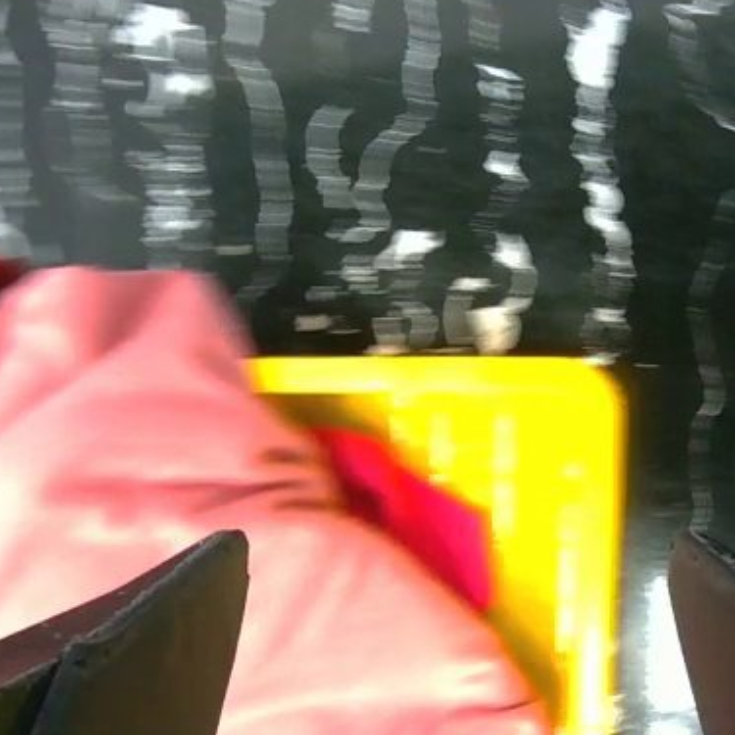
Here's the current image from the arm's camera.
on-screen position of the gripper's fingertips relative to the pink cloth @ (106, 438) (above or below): Below
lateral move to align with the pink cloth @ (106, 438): Left 0.114 metres
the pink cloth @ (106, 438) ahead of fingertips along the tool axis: 0.082 metres
